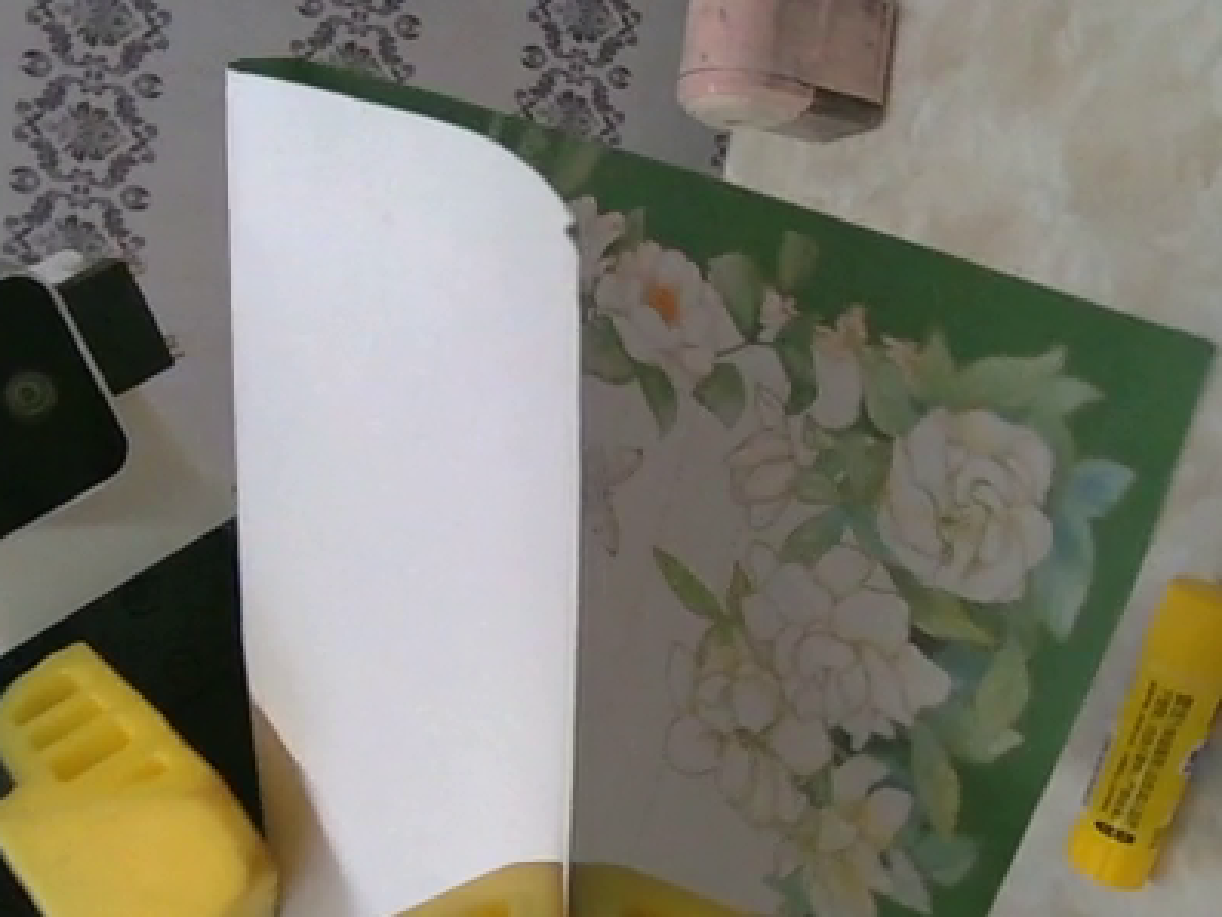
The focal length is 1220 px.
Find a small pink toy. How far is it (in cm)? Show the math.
Pixel: (786, 53)
Edges: (692, 10), (891, 32)
Span in the image = sqrt((891 - 692)^2 + (32 - 10)^2) = 200 px
True span: about 9.1 cm
Depth = focal length * true span / span in the image = 1220 * 9.1 / 200 = 55.5 cm
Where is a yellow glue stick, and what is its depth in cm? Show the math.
Pixel: (1205, 623)
Edges: (1099, 882), (1218, 584)
Span in the image = sqrt((1218 - 1099)^2 + (882 - 584)^2) = 321 px
True span: about 9.9 cm
Depth = focal length * true span / span in the image = 1220 * 9.9 / 321 = 37.6 cm
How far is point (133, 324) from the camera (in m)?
0.22
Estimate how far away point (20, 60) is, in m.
0.62
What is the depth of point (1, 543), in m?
0.21
